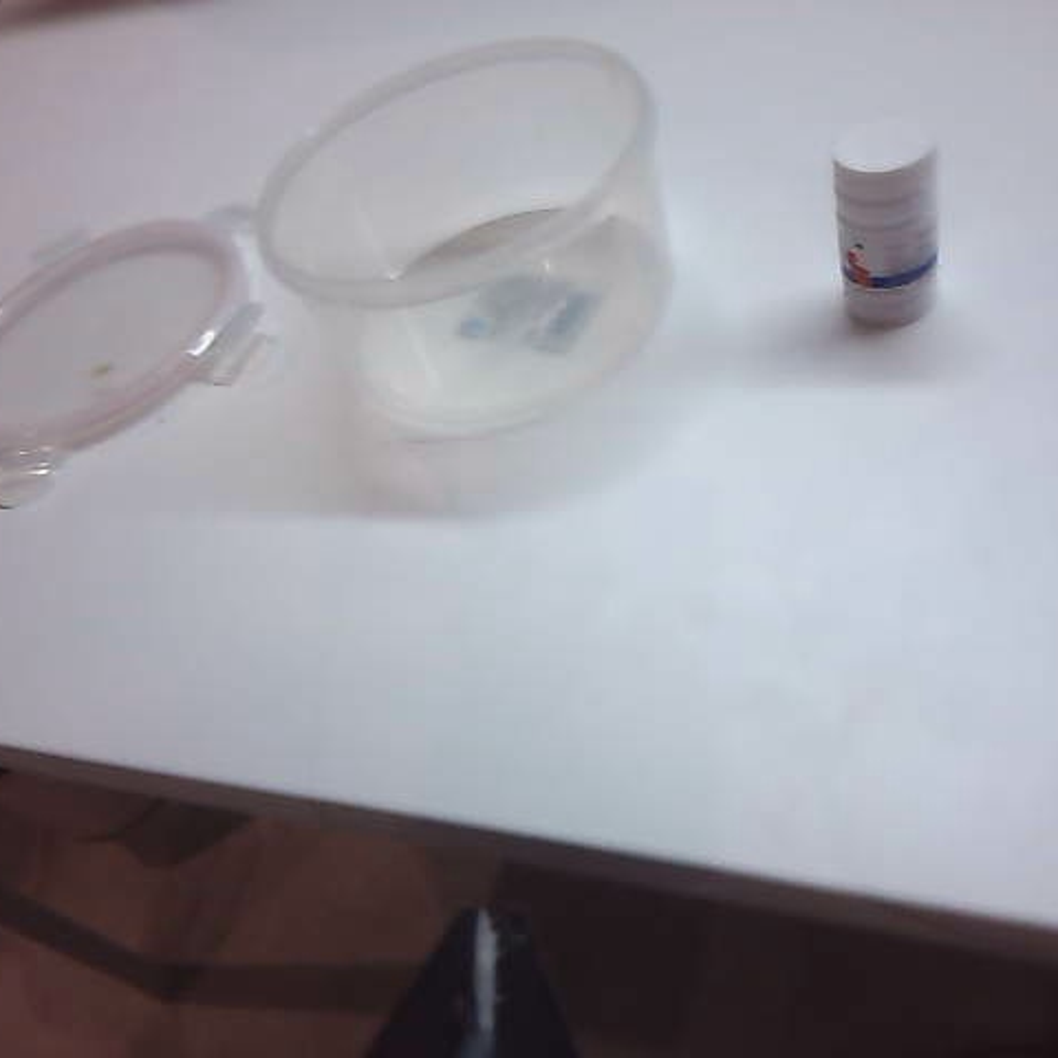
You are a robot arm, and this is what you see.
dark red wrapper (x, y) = dark red wrapper not visible
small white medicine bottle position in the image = (x=889, y=228)
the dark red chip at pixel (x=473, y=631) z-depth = no dark red chip in view
